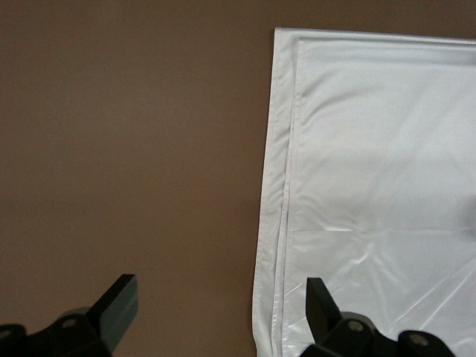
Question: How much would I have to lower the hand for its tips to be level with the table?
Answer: about 39.0 cm

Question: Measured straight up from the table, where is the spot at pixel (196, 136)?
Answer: about 0.0 cm

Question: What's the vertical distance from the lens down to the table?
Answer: about 54.2 cm

